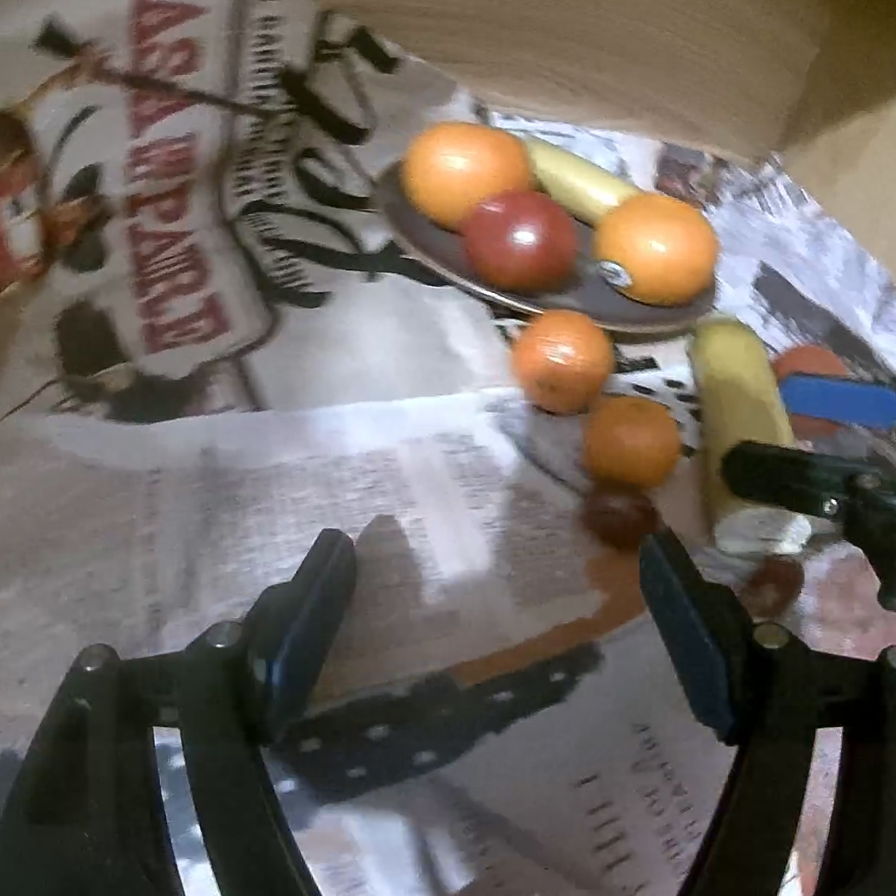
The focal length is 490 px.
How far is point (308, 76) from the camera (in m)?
0.199
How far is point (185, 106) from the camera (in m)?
0.167
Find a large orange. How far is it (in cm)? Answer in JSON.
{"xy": [655, 246], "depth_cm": 20.7}
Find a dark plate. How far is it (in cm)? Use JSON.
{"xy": [434, 246], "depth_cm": 21.4}
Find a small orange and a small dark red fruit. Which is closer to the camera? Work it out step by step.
Small orange: pixel (628, 436), depth ≈ 15.2 cm
Small dark red fruit: pixel (518, 239), depth ≈ 18.8 cm
Depths: 15.2 < 18.8
Answer: small orange
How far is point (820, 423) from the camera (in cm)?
20.7
